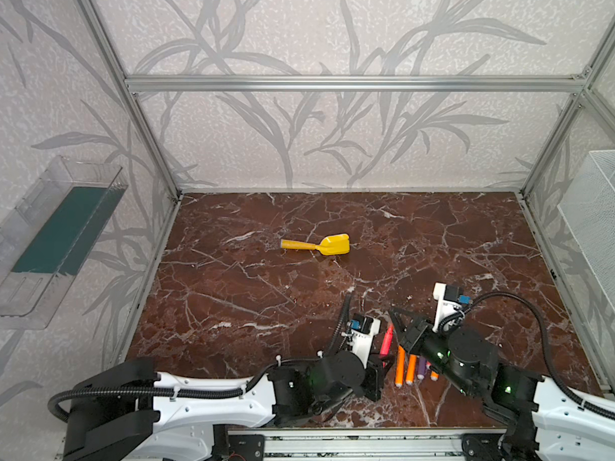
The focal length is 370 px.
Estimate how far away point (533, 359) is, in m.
0.886
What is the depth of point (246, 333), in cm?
92.7
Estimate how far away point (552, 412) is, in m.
0.530
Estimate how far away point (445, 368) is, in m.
0.631
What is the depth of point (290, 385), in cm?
58.8
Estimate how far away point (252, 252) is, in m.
1.082
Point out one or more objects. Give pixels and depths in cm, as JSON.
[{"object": "yellow toy shovel", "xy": [334, 244], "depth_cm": 109.9}, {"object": "aluminium front rail", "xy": [489, 454], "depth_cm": 74.2}]
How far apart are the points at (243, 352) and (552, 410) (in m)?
0.645
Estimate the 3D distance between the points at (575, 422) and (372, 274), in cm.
58.5
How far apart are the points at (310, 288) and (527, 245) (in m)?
0.651
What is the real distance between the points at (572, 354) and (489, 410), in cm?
46.5
